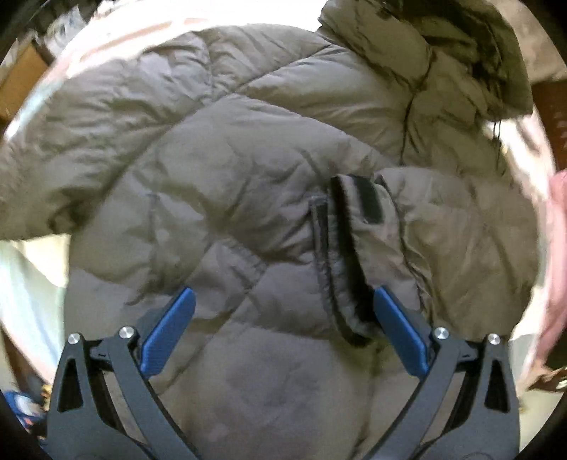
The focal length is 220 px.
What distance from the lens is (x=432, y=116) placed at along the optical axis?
17.7 cm

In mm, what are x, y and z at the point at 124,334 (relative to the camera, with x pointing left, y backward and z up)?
(65, -63, -44)

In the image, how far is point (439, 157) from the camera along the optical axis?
0.582 ft

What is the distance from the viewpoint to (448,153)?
178mm

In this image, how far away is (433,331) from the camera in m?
0.067

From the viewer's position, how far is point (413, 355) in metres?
0.066

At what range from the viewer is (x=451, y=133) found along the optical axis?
7.04 inches

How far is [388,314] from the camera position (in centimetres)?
9.3

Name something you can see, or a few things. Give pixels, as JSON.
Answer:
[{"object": "grey-brown puffer jacket", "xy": [248, 159]}]

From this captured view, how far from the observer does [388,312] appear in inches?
3.68

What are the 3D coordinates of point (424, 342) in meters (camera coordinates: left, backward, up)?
(-0.056, -0.065, -0.047)
